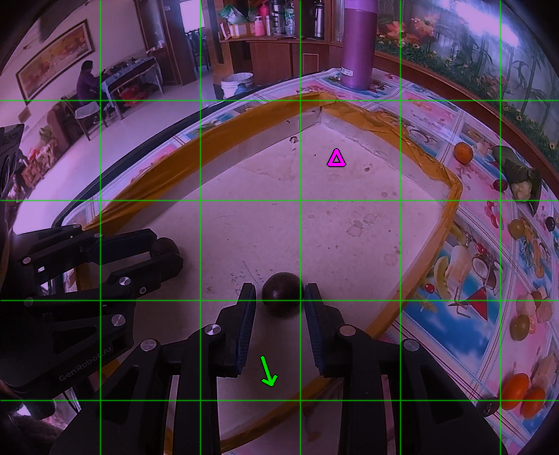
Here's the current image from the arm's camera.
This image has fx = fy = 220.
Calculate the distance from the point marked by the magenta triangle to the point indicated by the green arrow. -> 20.4 cm.
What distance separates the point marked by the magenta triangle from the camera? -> 20.3 cm.
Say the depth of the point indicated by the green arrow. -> 10.5 cm.
